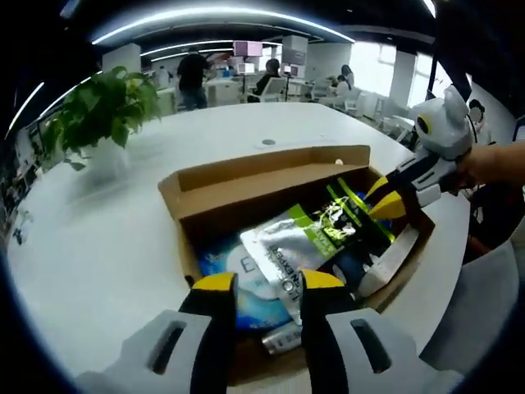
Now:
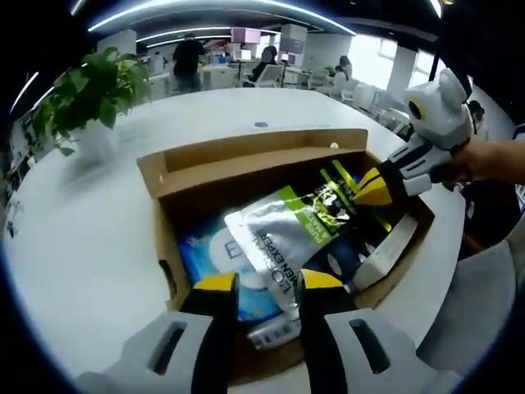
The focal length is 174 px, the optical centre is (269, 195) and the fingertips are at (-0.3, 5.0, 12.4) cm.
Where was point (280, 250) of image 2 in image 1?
[290, 263]
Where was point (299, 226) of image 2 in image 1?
[307, 240]
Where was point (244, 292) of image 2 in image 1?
[257, 302]
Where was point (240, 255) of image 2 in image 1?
[255, 269]
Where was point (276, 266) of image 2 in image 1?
[286, 277]
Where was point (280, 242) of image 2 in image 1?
[290, 255]
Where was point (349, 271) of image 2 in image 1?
[353, 280]
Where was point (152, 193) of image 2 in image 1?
[173, 214]
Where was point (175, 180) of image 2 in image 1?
[192, 202]
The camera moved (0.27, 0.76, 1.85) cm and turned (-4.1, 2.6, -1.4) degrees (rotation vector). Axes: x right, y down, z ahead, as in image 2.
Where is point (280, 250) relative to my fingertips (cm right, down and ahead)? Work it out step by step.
In image 1: (290, 263)
Lens distortion: small
With the camera's turn undone = (290, 263) rotated by (4.1, -2.6, 1.4) degrees = (280, 249)
Disparity in y = 249 - 250 = -1 px, too small to triangulate
Depth ≈ 15.7 cm
Right of the camera ≈ 1.0 cm
Down from the camera ≈ 5.2 cm
From the fingertips = (right, down, depth) - fingertips = (1.0, 5.2, 15.7) - (-0.3, 5.0, 12.4) = (1.3, 0.2, 3.3) cm
Between the fingers? no
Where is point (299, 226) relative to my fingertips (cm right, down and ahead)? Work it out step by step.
In image 1: (307, 240)
Lens distortion: small
With the camera's turn undone = (307, 240) rotated by (4.1, -2.6, 1.4) degrees = (297, 227)
Disparity in x = 297 - 299 = -2 px, too small to triangulate
Depth ≈ 17.0 cm
Right of the camera ≈ 3.1 cm
Down from the camera ≈ 3.1 cm
From the fingertips = (right, down, depth) - fingertips = (3.1, 3.1, 17.0) - (-0.3, 5.0, 12.4) = (3.4, -1.9, 4.6) cm
Between the fingers? no
